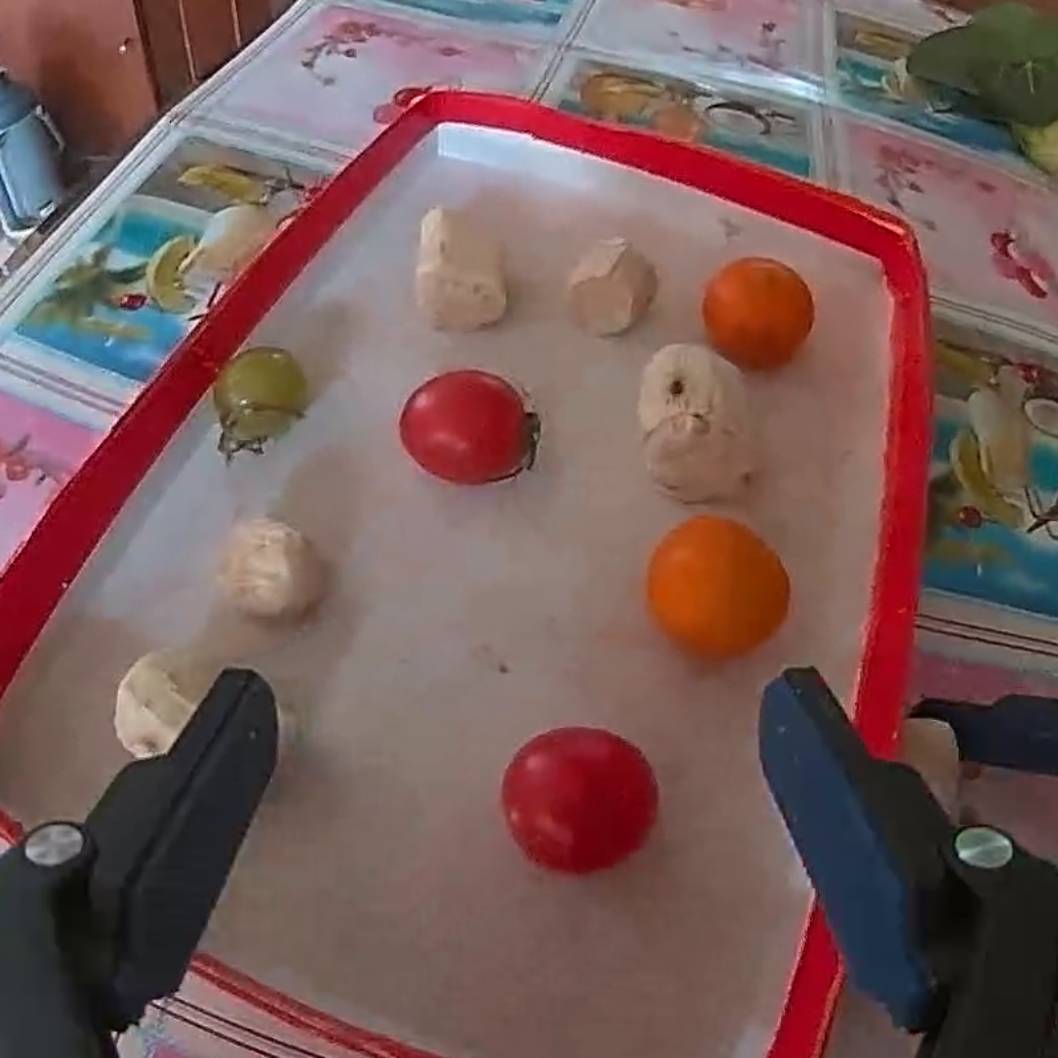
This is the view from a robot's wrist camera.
Does the beige chunk at <456, 260> stretch wider than 5 cm? -> no
Looking at this photo, what's the depth of the beige chunk at <456, 260>? I need it in centimetres. Leave out the unit. -> 23.9
Length of the straight line joining the beige chunk at <456, 260> and the red tomato at <581, 793>? I need it in centimetres. Leave out the unit. -> 15.7
